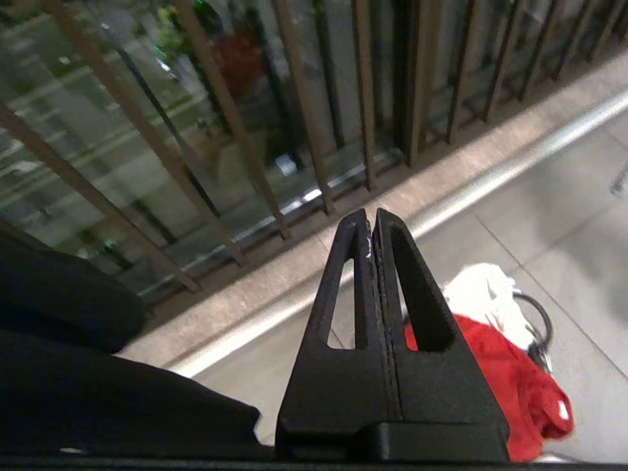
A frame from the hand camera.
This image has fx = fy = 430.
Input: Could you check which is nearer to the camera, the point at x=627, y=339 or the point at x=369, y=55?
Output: the point at x=369, y=55
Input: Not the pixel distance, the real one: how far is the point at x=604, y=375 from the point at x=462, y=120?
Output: 78 cm
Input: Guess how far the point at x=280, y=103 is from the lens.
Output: 80 cm
